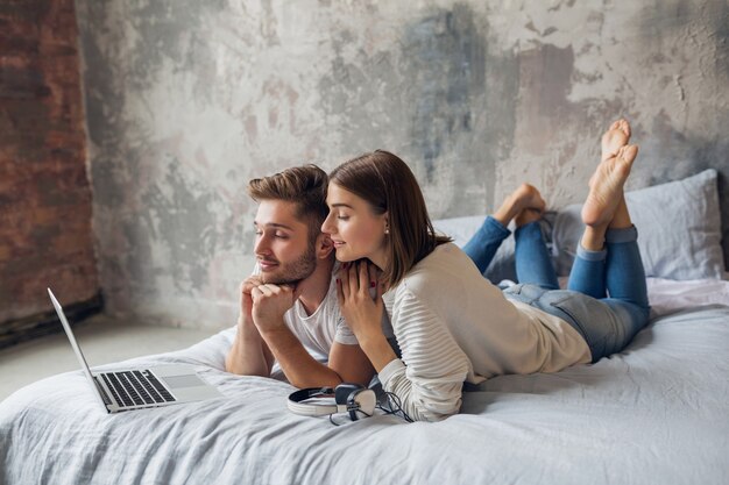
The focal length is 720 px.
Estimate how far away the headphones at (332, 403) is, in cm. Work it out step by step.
Opposite edges: (287, 399), (376, 404)
True size ≈ 19.2 cm
Apparent size = sqrt((376 - 287)^2 + (404 - 399)^2) = 89 px
Distance from the camera = focal length * true size / apparent size = 720 * 19.2 / 89 = 155.3 cm
